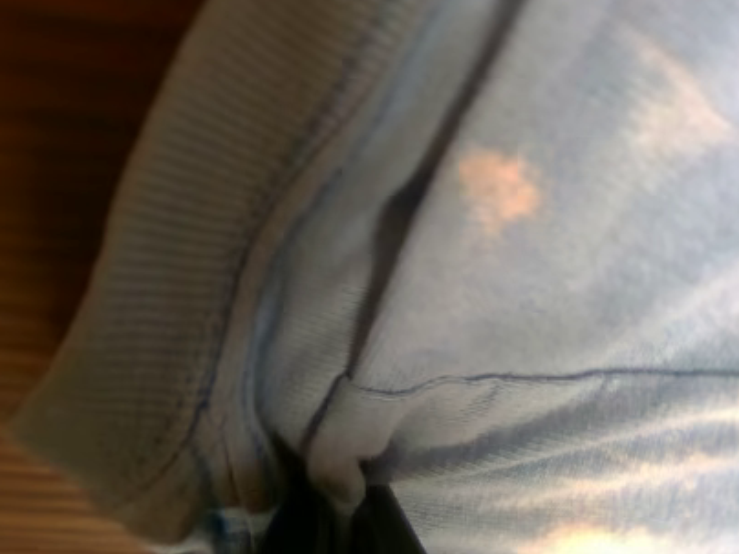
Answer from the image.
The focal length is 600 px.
Prompt: Find how much deeper the spot at (542,437) is than the ribbed neckband near (180,236) in this image. Use centimeters. A rough figure will do. Format: JSON
Response: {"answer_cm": 2}

Prompt: what's the real distance the ribbed neckband near (180,236) to the spot at (542,437)
Use centimeters. A rough figure will do. Format: JSON
Response: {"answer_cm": 7}

Prompt: depth of the spot at (396,437)
Use centimeters. A rough figure will do. Format: JSON
Response: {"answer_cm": 10}

Prompt: Tell me how far into the scene the spot at (127,8) sits, measured from the camera. Use centimeters. A rough figure will do. Format: JSON
Response: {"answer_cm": 7}

Prompt: From the camera's point of view, is the spot at (633,211) or the spot at (650,456) farther away? Format: JSON
Response: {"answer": "spot at (650,456)"}

Prompt: How far back from the lens is the spot at (337,430)? Use centimeters. A rough figure will do. Format: JSON
Response: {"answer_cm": 9}

Prompt: Range to the spot at (394,423)? Use centimeters. A rough figure will do. Format: JSON
Response: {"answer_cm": 10}

